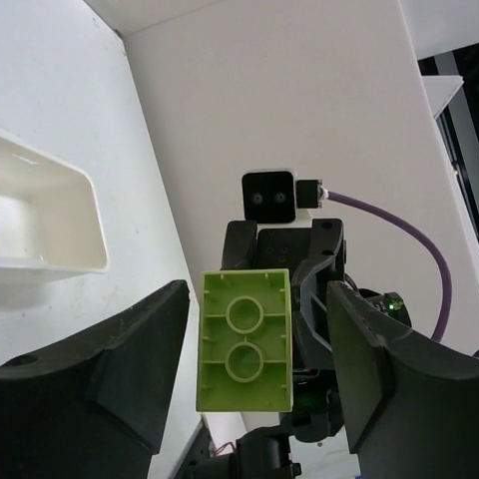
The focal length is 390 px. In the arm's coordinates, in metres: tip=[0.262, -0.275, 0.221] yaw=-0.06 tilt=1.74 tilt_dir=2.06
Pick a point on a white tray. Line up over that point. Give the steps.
White tray: at (34, 199)
Spot straight below the gripper: left of the image
Offset right in the image ≈ -0.061 m (measured in the arm's xy plane; from this camera angle, the point appears right of the landing spot)
Offset up in the image ≈ 0.219 m
Image right, in the arm's axes = (cos(yaw), sin(yaw)) = (cos(-0.06), sin(-0.06)) = (0.998, -0.060)
Image up, in the arm's axes = (-sin(yaw), cos(yaw)) = (0.060, 0.998)
Move = offset right · image right + offset up · image up = -0.061 · (0.998, -0.060) + 0.219 · (0.060, 0.998) = (-0.048, 0.222) m
Goal = tip + move = (0.262, -0.275) + (-0.048, 0.222) = (0.214, -0.053) m
Length of the move = √((-0.048)² + 0.222²) = 0.227 m
Lined up already (within 0.02 m)? 0.227 ≥ 0.02, so no
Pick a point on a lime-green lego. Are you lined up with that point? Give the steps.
Lime-green lego: at (245, 374)
Spot straight below the gripper: left of the image
Offset right in the image ≈ 0.016 m
Offset up in the image ≈ -0.029 m
Image right, in the arm's axes = (cos(yaw), sin(yaw)) = (cos(-0.06), sin(-0.06)) = (0.998, -0.060)
Image up, in the arm's axes = (-sin(yaw), cos(yaw)) = (0.060, 0.998)
Move = offset right · image right + offset up · image up = 0.016 · (0.998, -0.060) + (-0.029) · (0.060, 0.998) = (0.014, -0.030) m
Goal = tip + move = (0.262, -0.275) + (0.014, -0.030) = (0.276, -0.305) m
Length of the move = √(0.014² + (-0.030)²) = 0.033 m
Lined up (within 0.02 m)? 0.033 ≥ 0.02, so no
